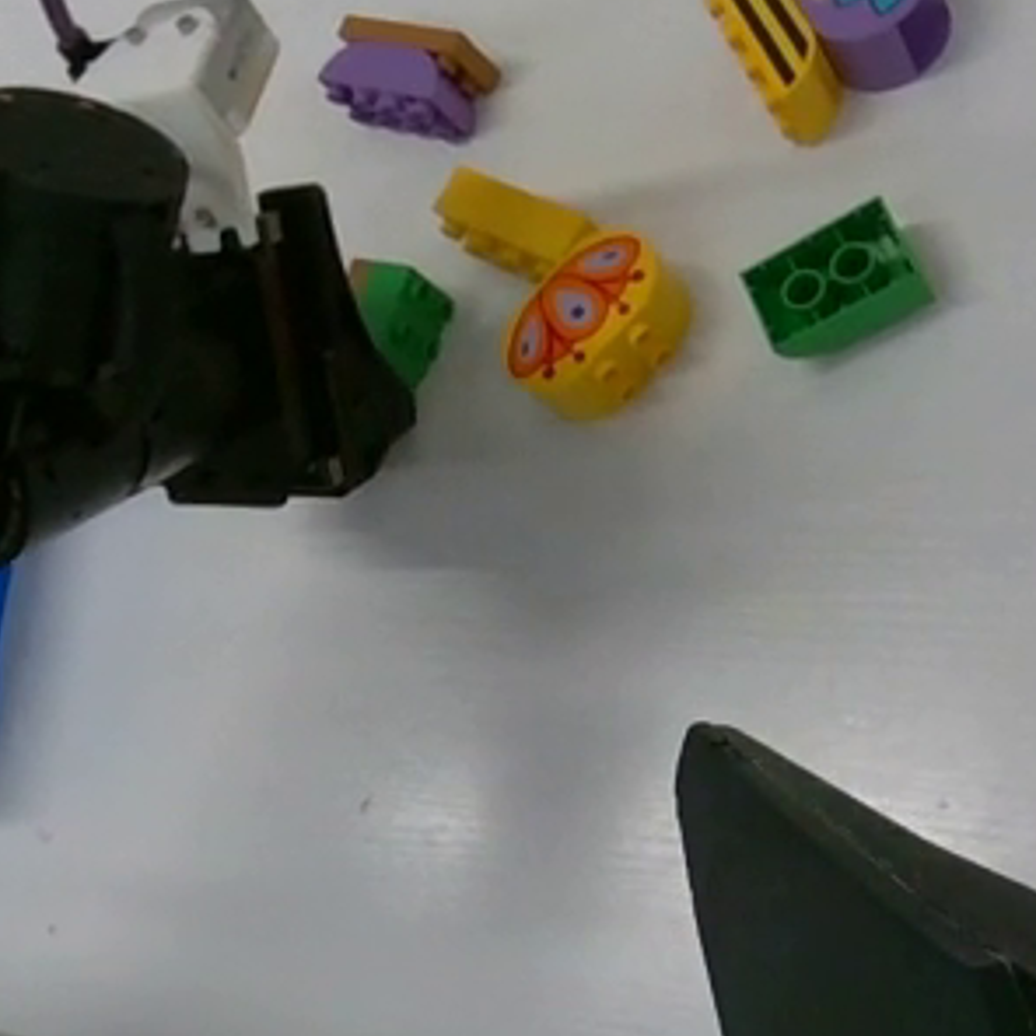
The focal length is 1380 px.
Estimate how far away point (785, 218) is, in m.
0.458
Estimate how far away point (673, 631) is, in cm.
44.5
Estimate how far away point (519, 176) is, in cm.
52.7
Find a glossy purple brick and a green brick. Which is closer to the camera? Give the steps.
Glossy purple brick: at (393, 89), depth ~ 53.4 cm
Green brick: at (838, 288), depth ~ 42.4 cm
Compare the depths: 42.4 < 53.4
Closer: green brick
